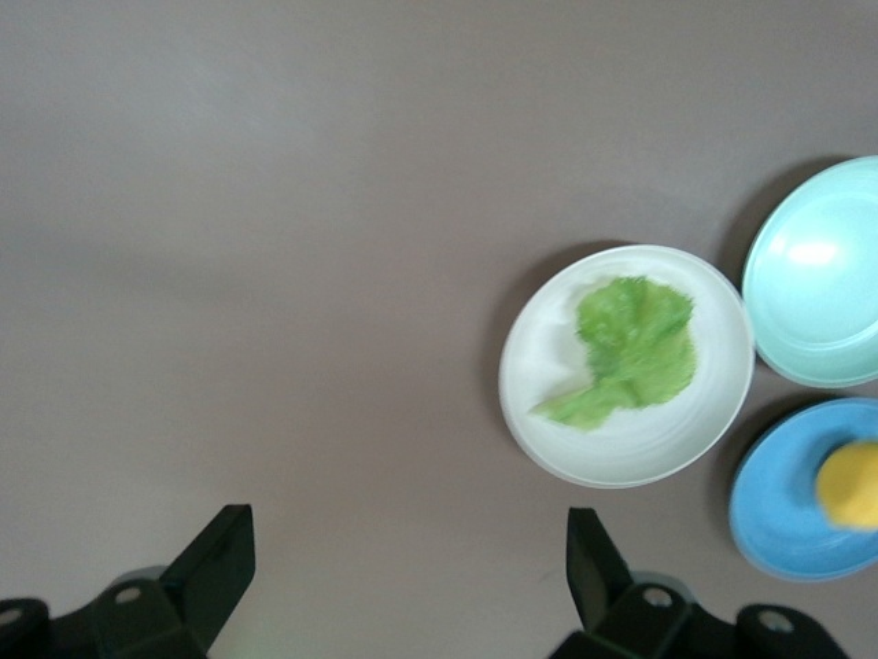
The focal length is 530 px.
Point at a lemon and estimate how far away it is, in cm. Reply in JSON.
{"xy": [849, 485], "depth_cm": 48.2}
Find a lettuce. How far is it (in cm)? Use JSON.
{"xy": [623, 345], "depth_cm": 47.2}
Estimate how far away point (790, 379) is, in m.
0.482
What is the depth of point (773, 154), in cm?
44.7
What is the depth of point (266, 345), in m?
0.474
